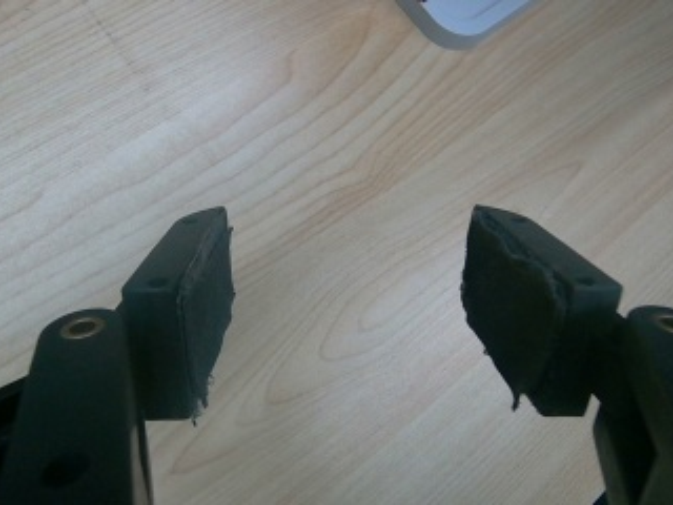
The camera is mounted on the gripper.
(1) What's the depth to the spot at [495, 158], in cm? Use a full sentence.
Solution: The camera is separated from the spot at [495, 158] by 24.1cm.
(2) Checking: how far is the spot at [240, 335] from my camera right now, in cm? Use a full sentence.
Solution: From the viewpoint of this photo, the spot at [240, 335] is 19.6cm away.
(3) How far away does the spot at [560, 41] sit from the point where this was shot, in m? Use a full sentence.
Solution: From the lens, the spot at [560, 41] is about 0.266m away.
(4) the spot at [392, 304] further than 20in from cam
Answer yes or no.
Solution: no
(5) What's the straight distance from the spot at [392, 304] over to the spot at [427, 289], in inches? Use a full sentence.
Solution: The spot at [392, 304] and the spot at [427, 289] are 0.8in apart.
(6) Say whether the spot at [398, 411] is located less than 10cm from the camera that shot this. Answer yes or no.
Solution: no
